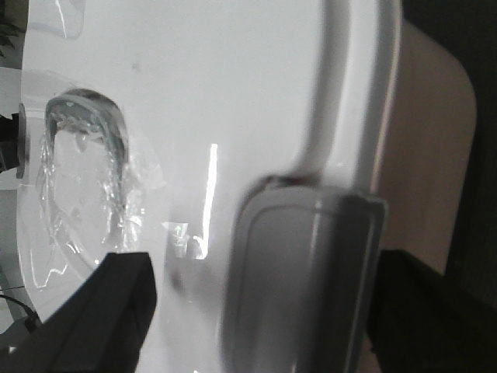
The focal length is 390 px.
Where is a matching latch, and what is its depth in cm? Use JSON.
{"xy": [303, 272], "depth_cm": 8.4}
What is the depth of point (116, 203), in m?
0.165
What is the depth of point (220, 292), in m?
0.112
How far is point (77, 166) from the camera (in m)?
0.209
